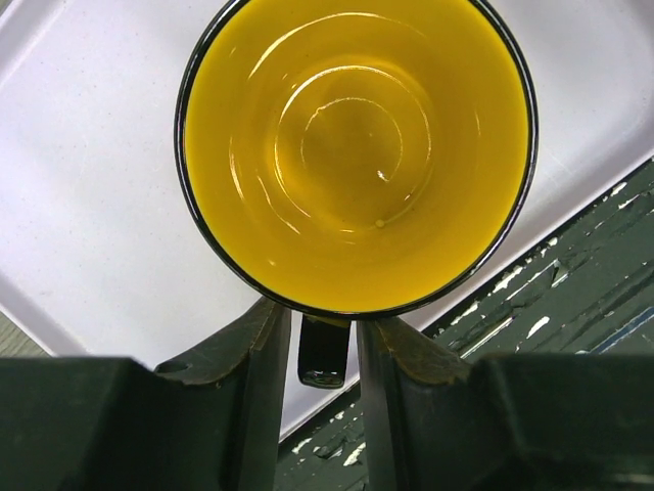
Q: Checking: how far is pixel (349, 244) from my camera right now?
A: Pixel (349, 244) sits about 13.4 cm away.
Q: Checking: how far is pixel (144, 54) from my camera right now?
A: Pixel (144, 54) sits about 17.6 cm away.
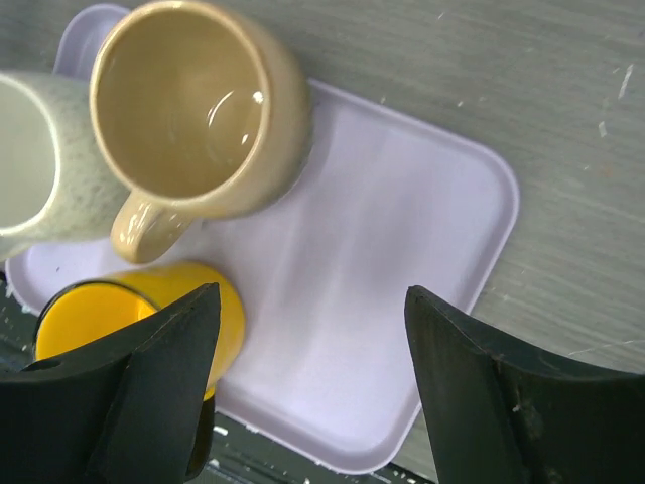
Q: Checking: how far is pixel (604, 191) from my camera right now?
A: Pixel (604, 191) sits about 21.9 cm away.
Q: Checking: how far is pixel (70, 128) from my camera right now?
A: Pixel (70, 128) sits about 18.9 cm away.
